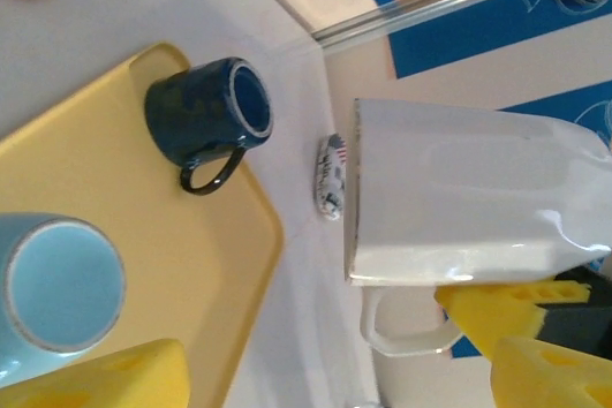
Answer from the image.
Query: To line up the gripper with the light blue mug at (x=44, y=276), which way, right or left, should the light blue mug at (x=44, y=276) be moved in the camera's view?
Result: right
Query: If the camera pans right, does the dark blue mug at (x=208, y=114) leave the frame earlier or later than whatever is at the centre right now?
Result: earlier
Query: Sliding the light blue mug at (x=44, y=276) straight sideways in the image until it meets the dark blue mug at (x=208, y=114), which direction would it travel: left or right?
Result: right
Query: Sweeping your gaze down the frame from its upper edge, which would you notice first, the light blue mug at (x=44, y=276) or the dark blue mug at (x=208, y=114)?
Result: the dark blue mug
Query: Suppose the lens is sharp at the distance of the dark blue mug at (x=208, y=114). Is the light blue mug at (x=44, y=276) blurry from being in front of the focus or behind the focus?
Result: in front of the focus
